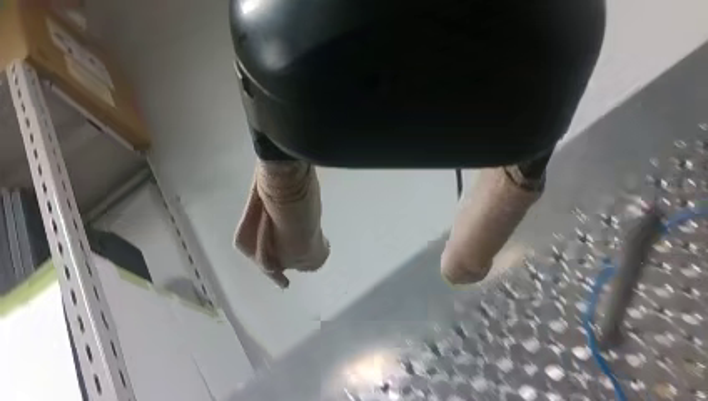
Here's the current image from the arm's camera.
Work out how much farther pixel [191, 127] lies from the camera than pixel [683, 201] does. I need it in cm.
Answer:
Around 116.5 cm
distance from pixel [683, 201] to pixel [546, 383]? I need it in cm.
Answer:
Around 14.3 cm
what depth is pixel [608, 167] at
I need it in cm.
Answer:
Around 34.2 cm
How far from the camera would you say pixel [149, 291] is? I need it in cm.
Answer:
Around 93.3 cm
